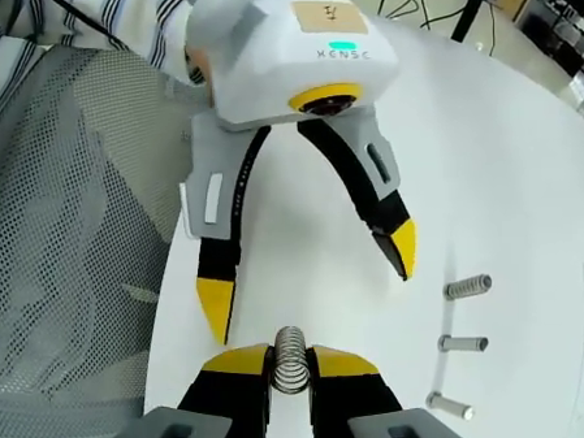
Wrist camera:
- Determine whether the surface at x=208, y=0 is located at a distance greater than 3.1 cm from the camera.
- yes
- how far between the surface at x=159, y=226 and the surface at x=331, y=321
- ~19.5 cm
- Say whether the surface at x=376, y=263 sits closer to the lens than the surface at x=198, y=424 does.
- no
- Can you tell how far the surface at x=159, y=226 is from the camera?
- ~26.7 cm
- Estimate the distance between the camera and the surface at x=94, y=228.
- ~19.5 cm
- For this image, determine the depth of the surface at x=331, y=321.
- ~21.5 cm
